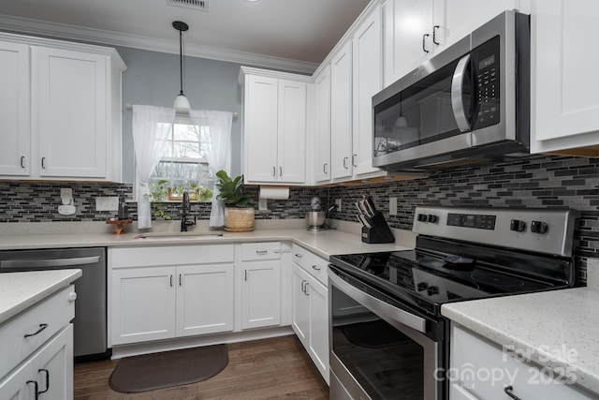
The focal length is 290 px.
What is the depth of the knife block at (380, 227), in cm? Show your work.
Endpoints: (361, 236), (394, 236)
Real size ≈ 22.0 cm
Size in the image = 394 - 361 = 33 px
Depth = focal length * real size / size in the image = 290 * 22.0 / 33 = 193.3 cm
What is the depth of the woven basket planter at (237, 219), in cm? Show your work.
Endpoints: (224, 219), (254, 219)
Real size ≈ 28.2 cm
Size in the image = 254 - 224 = 30 px
Depth = focal length * real size / size in the image = 290 * 28.2 / 30 = 272.6 cm
